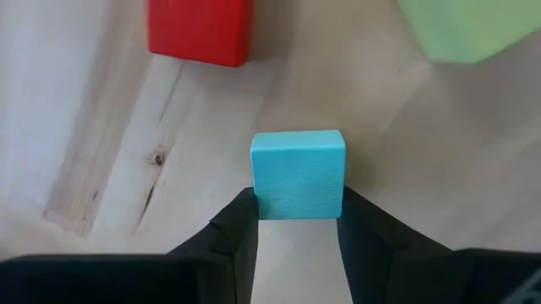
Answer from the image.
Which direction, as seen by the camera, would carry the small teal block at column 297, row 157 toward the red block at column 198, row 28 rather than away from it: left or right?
left
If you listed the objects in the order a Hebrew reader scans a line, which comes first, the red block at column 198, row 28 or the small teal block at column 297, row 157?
the small teal block
